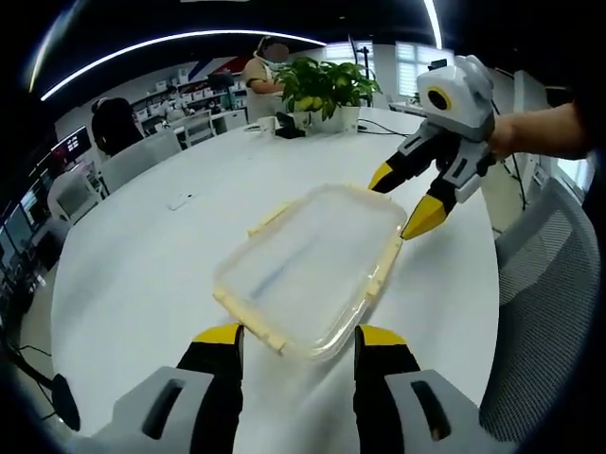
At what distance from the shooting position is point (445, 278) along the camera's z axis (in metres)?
0.19

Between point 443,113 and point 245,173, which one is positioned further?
point 245,173

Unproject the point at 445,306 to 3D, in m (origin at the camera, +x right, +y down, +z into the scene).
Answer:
(0.159, 0.080, 0.165)

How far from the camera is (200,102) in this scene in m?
3.79

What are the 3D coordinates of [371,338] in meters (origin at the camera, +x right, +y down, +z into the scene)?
(0.037, 0.054, 0.088)

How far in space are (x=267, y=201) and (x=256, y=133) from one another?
62.8 cm

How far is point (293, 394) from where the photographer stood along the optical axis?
125mm

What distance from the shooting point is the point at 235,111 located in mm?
2832

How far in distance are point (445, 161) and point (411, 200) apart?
0.454ft

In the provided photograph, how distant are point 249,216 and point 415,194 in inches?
12.00

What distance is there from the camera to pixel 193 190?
42.4 centimetres

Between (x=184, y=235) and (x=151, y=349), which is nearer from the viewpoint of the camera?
(x=151, y=349)

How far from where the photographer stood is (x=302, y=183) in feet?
1.26

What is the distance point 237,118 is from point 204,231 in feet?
11.14

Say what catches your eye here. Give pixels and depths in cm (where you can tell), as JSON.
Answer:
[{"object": "side latches", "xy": [386, 263], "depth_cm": 14.8}, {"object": "white pot", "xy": [329, 121], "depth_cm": 66.2}, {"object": "grey mesh chair", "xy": [554, 312]}, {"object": "big white round table", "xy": [142, 274], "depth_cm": 23.3}]

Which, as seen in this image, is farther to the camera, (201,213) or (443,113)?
(201,213)

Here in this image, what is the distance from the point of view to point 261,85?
1190 mm

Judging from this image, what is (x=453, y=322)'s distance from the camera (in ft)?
0.49
